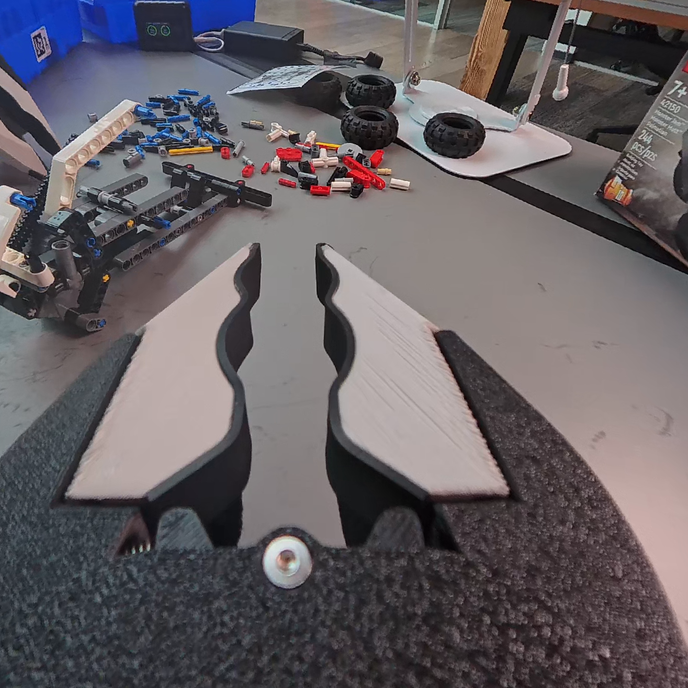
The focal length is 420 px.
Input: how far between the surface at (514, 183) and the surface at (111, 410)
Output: ~40.2 cm
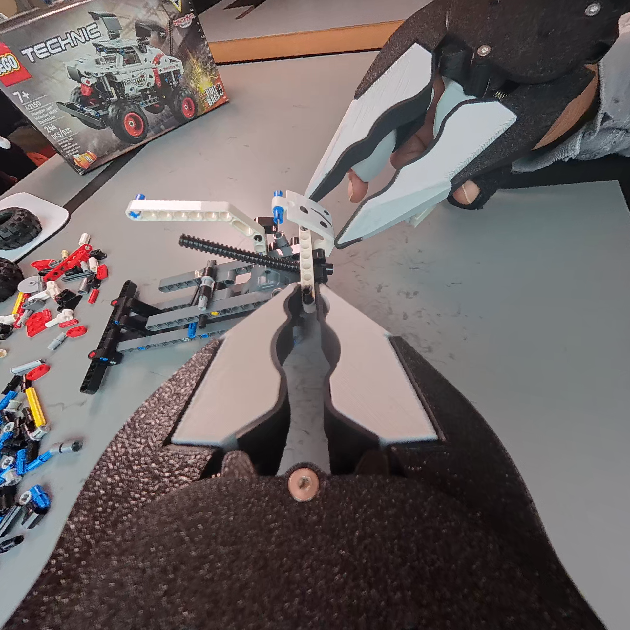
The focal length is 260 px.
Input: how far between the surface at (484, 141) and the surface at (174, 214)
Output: ~16.2 cm
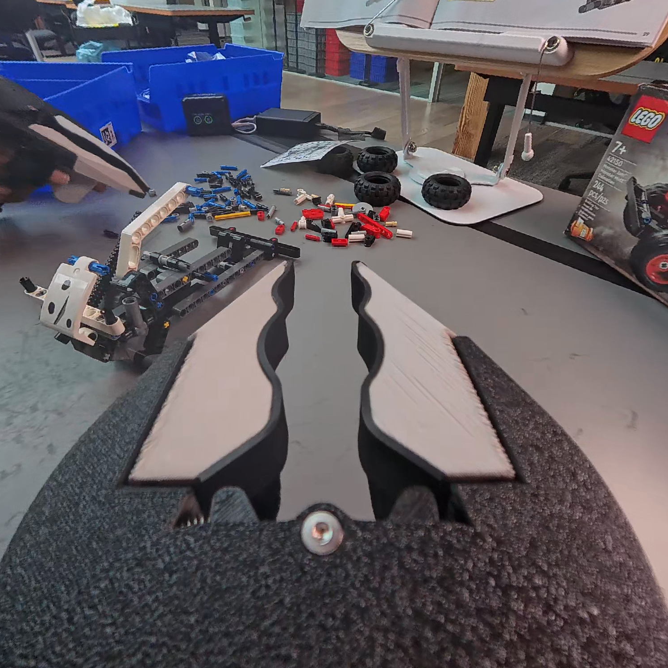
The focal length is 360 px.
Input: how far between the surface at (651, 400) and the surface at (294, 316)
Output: ~24.5 cm
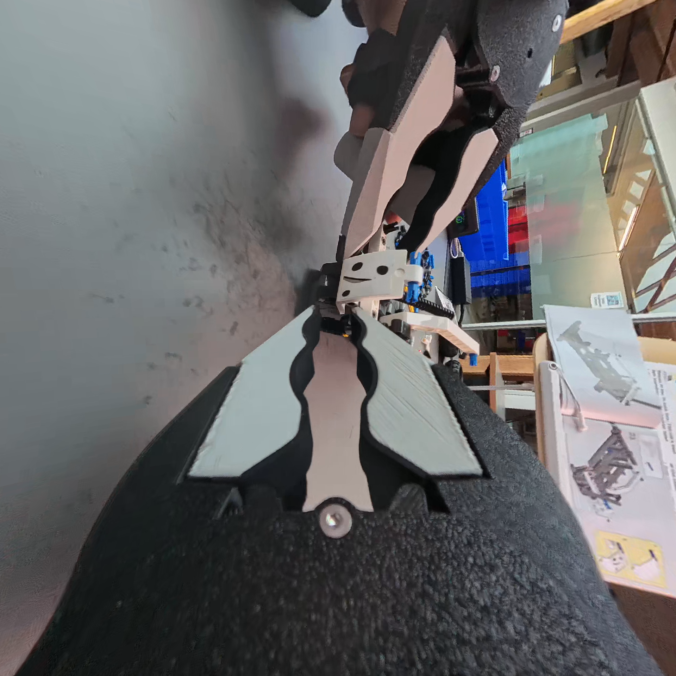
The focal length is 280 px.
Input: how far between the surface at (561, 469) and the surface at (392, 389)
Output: ~44.2 cm
